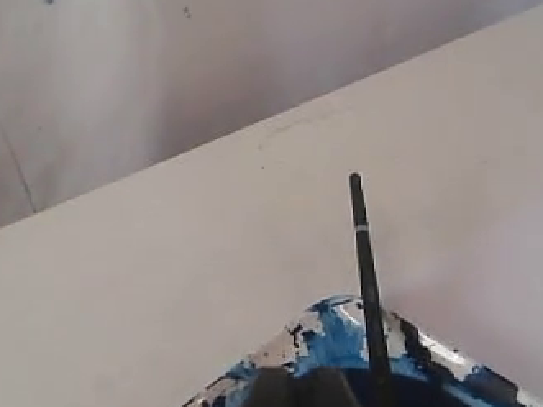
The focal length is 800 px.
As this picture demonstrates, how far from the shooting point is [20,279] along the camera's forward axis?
0.62 m

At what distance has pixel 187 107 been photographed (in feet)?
2.58

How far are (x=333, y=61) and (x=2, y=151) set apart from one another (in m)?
0.34

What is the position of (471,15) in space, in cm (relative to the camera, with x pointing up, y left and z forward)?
(20.6, -22.0, 88.8)

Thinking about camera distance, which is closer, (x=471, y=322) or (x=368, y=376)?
(x=368, y=376)

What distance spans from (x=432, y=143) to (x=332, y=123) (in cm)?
10.1

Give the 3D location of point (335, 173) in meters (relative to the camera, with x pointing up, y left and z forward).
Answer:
(0.026, -0.054, 0.677)

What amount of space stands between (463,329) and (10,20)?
1.437ft

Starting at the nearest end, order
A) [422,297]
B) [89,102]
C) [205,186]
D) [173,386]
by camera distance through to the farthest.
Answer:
[173,386] < [422,297] < [205,186] < [89,102]

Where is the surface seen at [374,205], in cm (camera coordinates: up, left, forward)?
(-0.2, -8.2, 63.6)

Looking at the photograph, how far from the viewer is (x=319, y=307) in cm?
51.1

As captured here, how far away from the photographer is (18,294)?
609 millimetres

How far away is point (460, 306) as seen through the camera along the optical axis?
53.1cm

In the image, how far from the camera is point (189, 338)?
541 millimetres

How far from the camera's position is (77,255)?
25.08 inches

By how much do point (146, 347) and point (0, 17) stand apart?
0.31 m

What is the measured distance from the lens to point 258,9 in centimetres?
76.8

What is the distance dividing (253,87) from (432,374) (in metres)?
0.42

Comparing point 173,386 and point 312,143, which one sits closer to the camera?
point 173,386

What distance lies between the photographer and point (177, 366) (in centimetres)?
52.1

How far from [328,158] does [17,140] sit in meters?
0.28

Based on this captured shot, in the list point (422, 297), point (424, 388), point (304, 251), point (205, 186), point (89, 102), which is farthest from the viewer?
point (89, 102)

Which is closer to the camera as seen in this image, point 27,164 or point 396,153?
point 396,153
